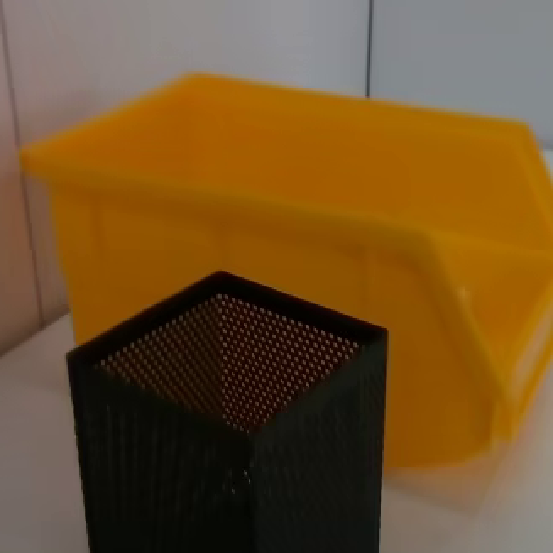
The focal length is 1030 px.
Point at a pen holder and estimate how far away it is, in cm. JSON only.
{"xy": [230, 403], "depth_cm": 37.5}
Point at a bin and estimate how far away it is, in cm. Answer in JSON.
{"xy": [381, 176], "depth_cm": 50.7}
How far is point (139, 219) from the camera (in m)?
0.421
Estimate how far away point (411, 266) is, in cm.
37.7
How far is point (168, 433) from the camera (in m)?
0.291
